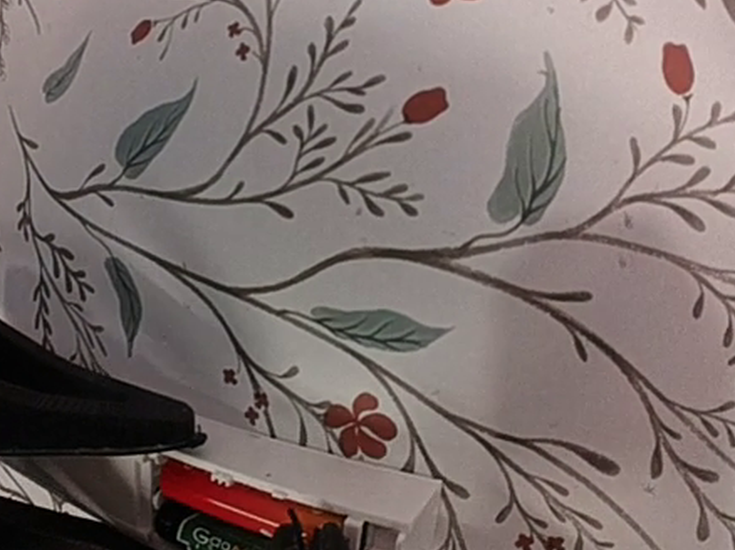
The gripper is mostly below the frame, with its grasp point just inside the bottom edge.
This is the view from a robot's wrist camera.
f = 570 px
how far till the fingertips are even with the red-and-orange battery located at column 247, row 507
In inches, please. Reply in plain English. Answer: The gripper's remaining advance to be level with the red-and-orange battery located at column 247, row 507 is 0.5 in.
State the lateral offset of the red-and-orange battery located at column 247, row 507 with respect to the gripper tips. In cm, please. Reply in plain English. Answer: I need to move sideways to line up with the red-and-orange battery located at column 247, row 507, and the move is 1.2 cm to the left.
